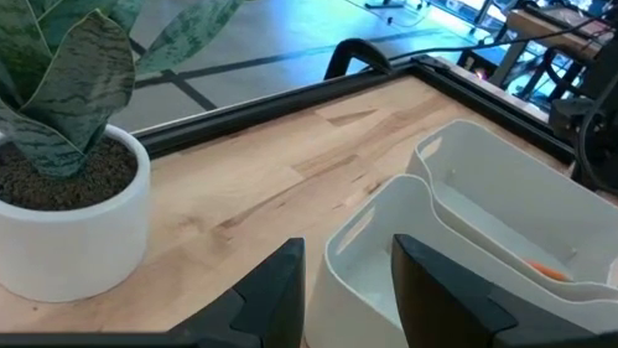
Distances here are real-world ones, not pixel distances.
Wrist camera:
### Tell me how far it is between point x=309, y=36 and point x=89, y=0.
10.4 feet

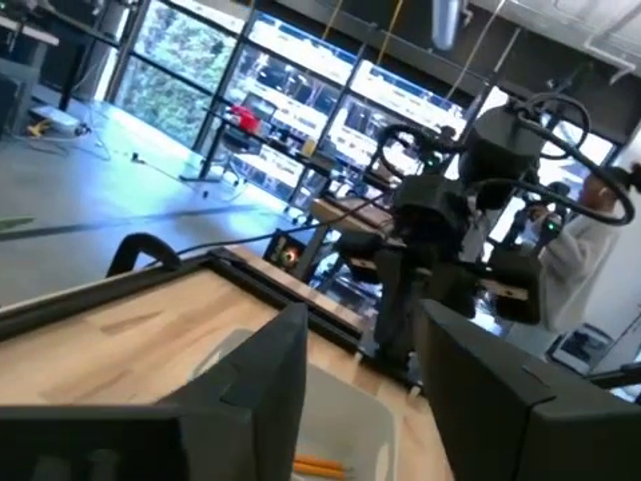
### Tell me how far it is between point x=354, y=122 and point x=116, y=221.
8.4 feet

